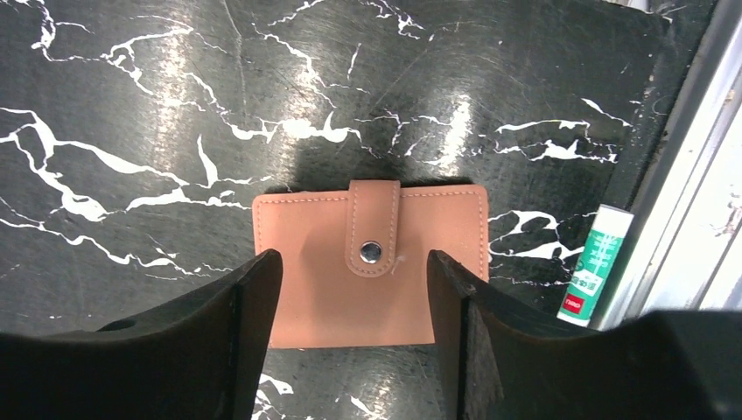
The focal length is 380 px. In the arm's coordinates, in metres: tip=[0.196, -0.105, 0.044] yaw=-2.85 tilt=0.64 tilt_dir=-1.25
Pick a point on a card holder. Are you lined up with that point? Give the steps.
Card holder: at (302, 236)
Where the gripper would land if lowered vertically: (353, 245)
Offset right in the picture ≈ -0.022 m
Offset up in the picture ≈ 0.002 m
Picture right, in the arm's axes = (cos(yaw), sin(yaw)) = (cos(-2.85), sin(-2.85)) = (-0.958, -0.287)
Picture up, in the arm's axes = (-sin(yaw), cos(yaw)) = (0.287, -0.958)
Move = offset right × picture right + offset up × picture up = -0.022 × (-0.958, -0.287) + 0.002 × (0.287, -0.958) = (0.022, 0.004) m
New position = tip + move = (0.196, -0.105) + (0.022, 0.004) = (0.218, -0.101) m
Length of the move = √(0.022² + 0.004²) = 0.022 m
Lined up (within 0.02 m)? 0.022 ≥ 0.02, so no
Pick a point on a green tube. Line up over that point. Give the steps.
Green tube: at (595, 262)
Where the gripper would land if lowered vertically: (353, 245)
Offset right in the picture ≈ 0.122 m
Offset up in the picture ≈ -0.017 m
Picture right, in the arm's axes = (cos(yaw), sin(yaw)) = (cos(-2.85), sin(-2.85)) = (-0.958, -0.287)
Picture up, in the arm's axes = (-sin(yaw), cos(yaw)) = (0.287, -0.958)
Move = offset right × picture right + offset up × picture up = 0.122 × (-0.958, -0.287) + (-0.017) × (0.287, -0.958) = (-0.122, -0.019) m
New position = tip + move = (0.196, -0.105) + (-0.122, -0.019) = (0.074, -0.124) m
Length of the move = √((-0.122)² + (-0.019)²) = 0.123 m
Lined up already (within 0.02 m)? 0.123 ≥ 0.02, so no
